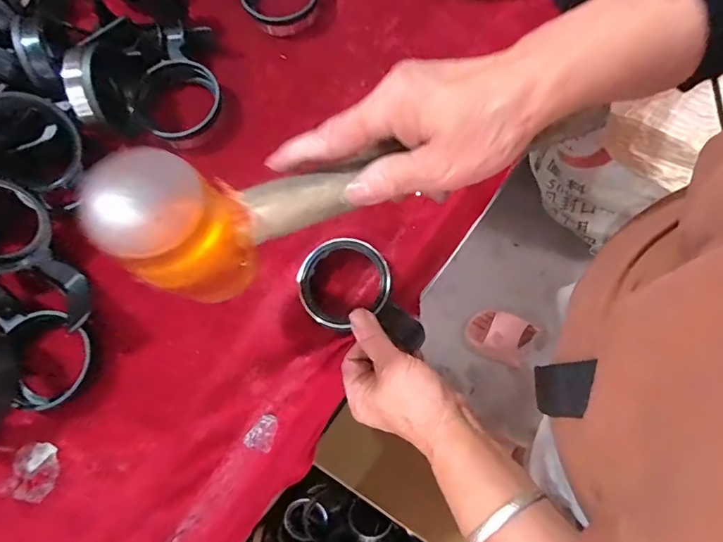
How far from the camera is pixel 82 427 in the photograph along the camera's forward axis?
1.248 feet

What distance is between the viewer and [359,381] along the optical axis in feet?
1.17

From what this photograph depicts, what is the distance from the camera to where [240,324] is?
379 millimetres

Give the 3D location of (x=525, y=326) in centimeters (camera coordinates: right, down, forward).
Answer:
(36.1, 12.1, 101.6)

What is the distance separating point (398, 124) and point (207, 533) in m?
0.32

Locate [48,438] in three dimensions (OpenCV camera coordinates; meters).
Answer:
(-0.234, 0.126, 0.378)

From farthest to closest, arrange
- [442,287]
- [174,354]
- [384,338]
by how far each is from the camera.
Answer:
[442,287] → [174,354] → [384,338]

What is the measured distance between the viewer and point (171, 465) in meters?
0.38

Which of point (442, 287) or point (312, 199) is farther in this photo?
point (442, 287)

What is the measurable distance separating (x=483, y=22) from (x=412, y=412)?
371mm

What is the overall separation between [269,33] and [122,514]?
421 millimetres

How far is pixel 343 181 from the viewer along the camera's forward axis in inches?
10.08

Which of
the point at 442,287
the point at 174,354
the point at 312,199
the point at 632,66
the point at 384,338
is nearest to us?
the point at 632,66

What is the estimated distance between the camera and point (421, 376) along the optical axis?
1.071 feet

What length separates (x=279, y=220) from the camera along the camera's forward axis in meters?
0.25

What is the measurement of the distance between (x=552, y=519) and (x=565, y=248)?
0.97 m

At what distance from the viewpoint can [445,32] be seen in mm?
458

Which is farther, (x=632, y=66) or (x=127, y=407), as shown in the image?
(x=127, y=407)

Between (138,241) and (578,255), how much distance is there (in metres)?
1.09

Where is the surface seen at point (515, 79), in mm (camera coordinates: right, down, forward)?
(71, -88, 213)

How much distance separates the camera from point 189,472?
373mm

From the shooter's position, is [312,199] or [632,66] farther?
[312,199]

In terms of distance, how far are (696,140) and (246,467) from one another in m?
0.70
